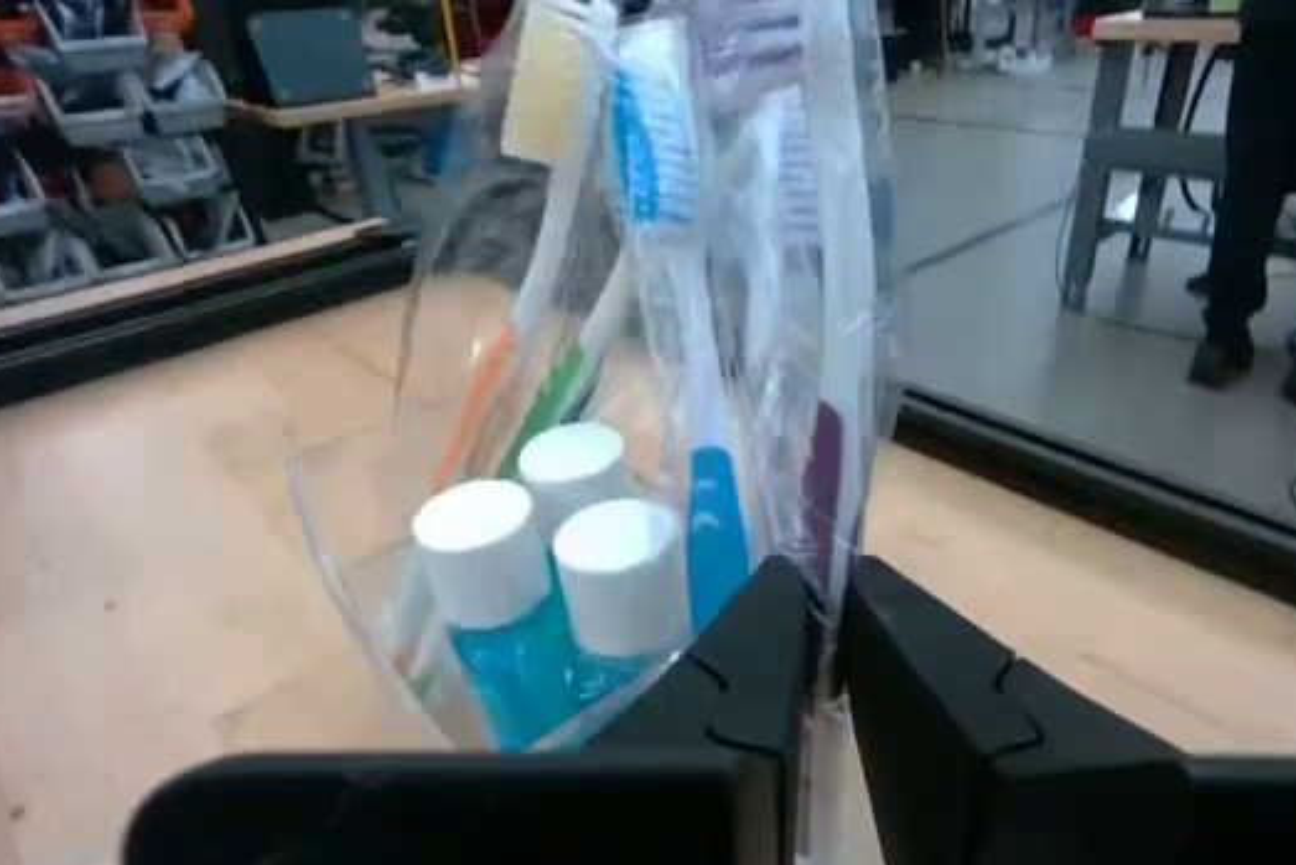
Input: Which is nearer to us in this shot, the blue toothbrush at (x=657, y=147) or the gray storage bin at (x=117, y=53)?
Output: blue toothbrush
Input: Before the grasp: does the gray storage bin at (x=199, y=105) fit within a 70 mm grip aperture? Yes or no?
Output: No
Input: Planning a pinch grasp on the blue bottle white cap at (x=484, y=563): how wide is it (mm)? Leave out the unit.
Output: 21
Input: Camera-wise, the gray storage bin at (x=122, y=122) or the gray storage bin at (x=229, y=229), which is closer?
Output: gray storage bin at (x=122, y=122)
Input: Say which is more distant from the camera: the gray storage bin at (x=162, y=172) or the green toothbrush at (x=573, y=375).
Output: gray storage bin
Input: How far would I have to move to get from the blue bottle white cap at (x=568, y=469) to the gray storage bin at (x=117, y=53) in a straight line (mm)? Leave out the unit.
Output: 2039
